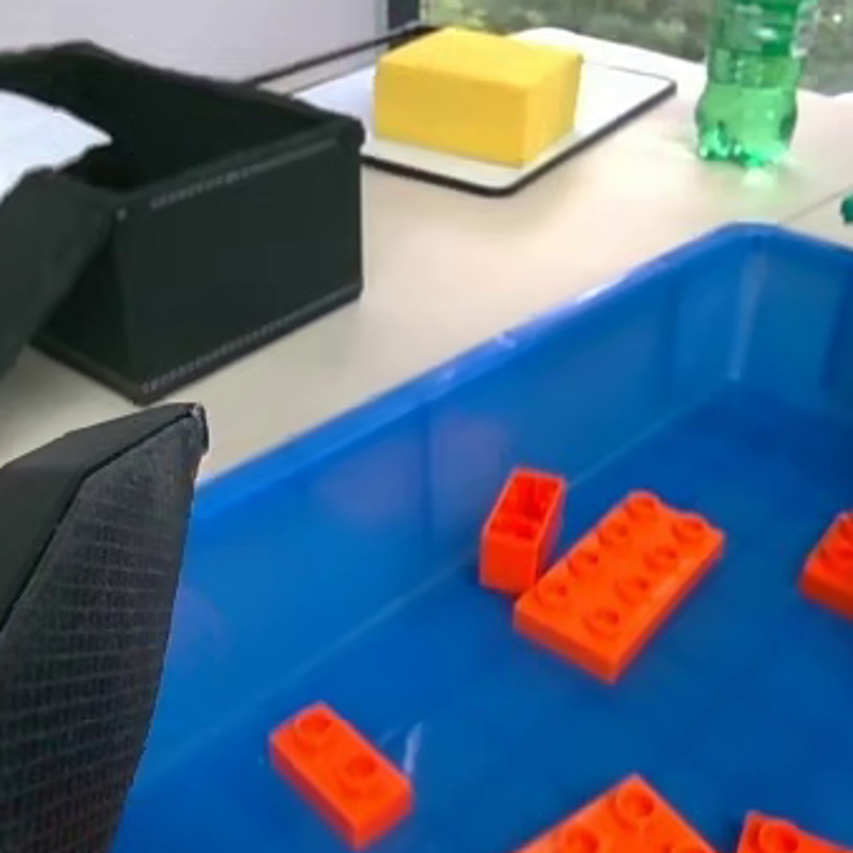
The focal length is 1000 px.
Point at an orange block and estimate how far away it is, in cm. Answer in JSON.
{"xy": [358, 791], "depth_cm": 20.5}
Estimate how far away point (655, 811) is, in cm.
19.9
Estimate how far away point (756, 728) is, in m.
0.234
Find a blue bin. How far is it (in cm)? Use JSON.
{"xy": [725, 376], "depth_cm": 37.2}
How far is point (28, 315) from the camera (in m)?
0.310
